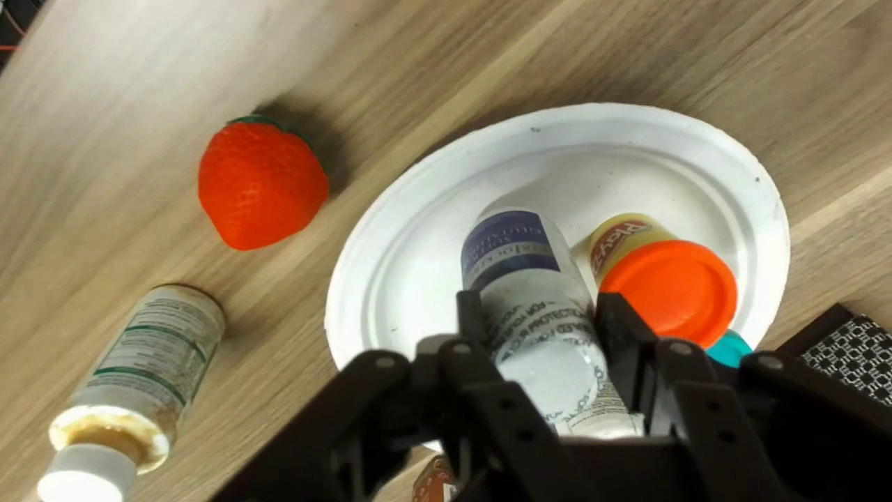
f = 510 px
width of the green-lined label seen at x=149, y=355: 39 mm
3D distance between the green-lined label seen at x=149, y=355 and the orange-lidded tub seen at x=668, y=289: 204 mm
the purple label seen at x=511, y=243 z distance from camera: 187 mm
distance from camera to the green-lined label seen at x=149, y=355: 206 mm
